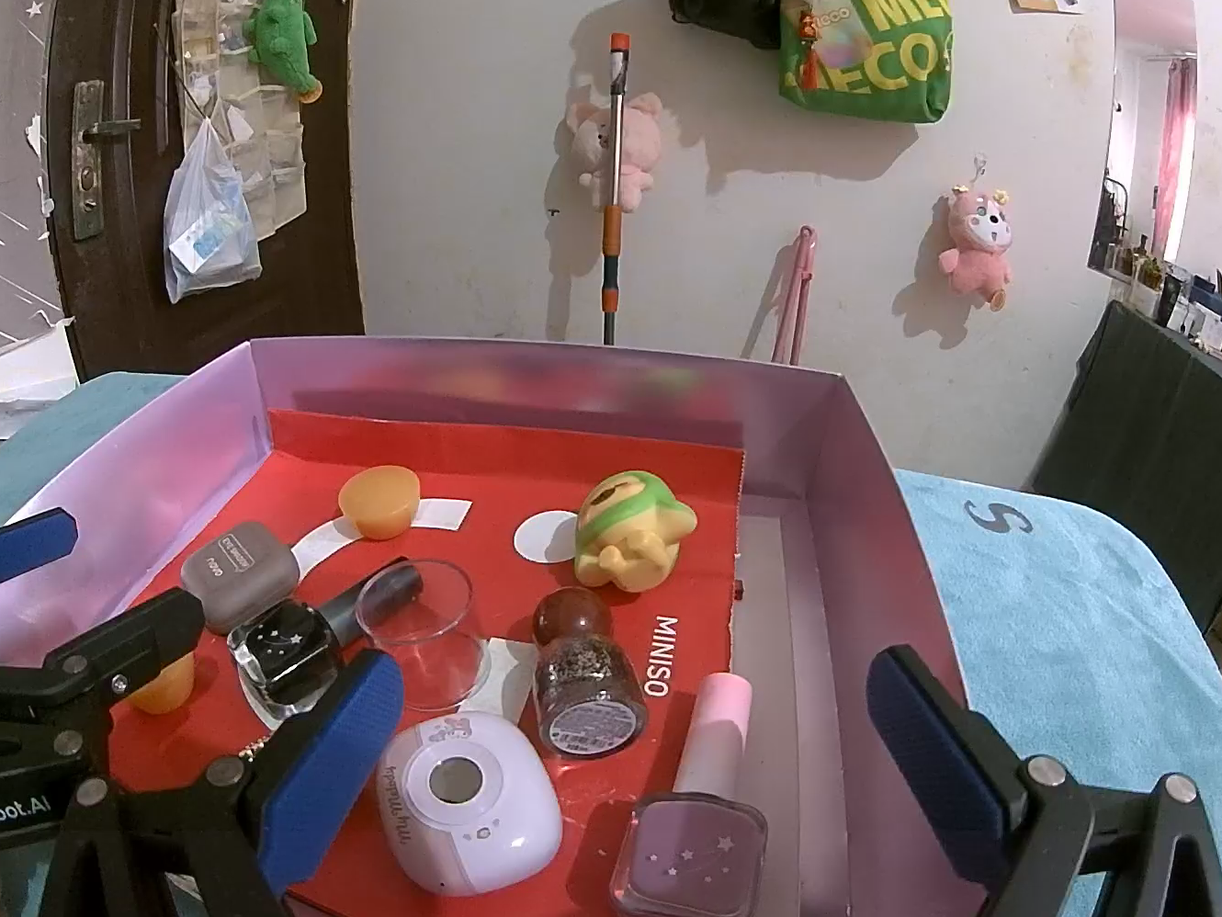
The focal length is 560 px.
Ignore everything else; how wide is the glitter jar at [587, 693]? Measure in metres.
0.028

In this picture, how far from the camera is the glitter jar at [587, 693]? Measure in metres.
0.139

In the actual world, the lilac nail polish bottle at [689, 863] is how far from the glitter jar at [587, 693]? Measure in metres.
0.051

